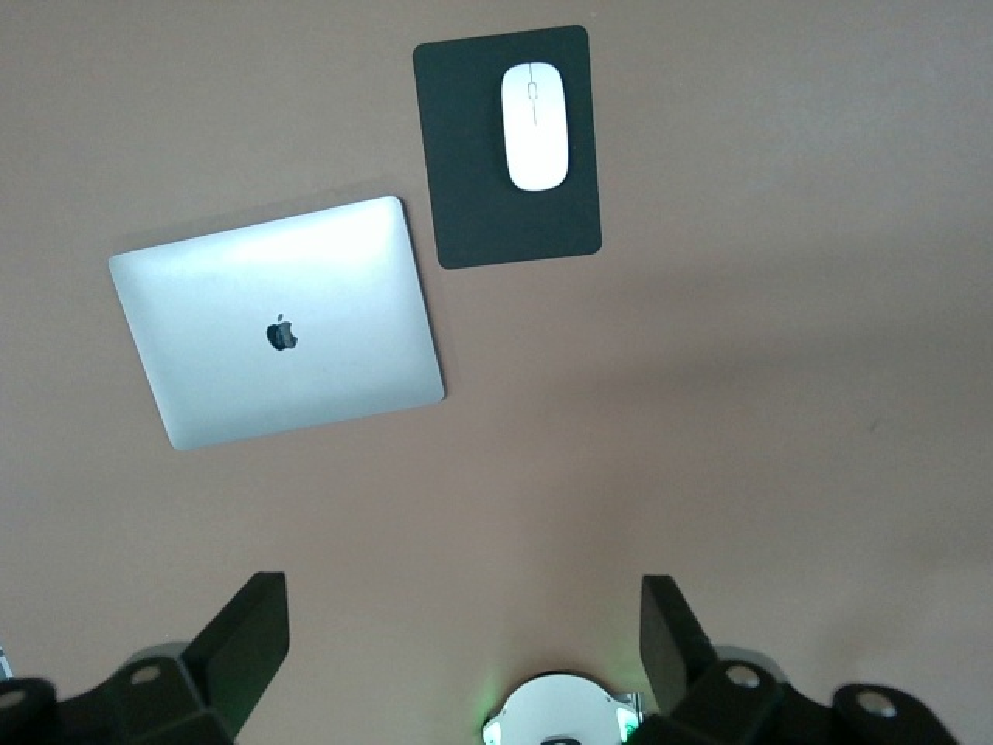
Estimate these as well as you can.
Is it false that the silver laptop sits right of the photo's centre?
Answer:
yes
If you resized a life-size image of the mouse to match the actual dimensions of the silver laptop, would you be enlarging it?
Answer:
yes
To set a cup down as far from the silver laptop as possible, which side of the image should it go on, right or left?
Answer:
right
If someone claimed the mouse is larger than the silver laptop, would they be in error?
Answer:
yes
